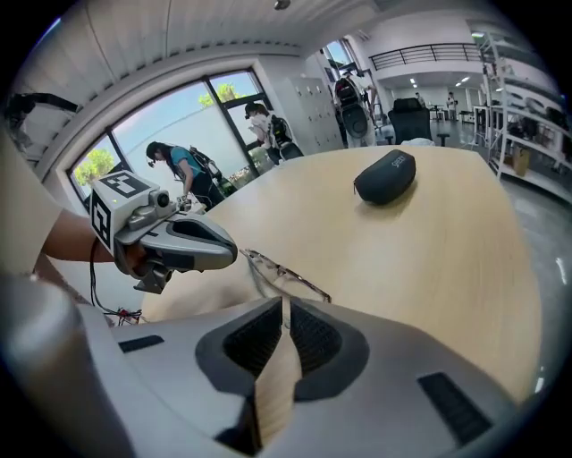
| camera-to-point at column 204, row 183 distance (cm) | 129.6 |
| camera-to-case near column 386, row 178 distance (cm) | 18.1 |
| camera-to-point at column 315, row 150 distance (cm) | 219.6 |
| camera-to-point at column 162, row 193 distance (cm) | 14.2 |
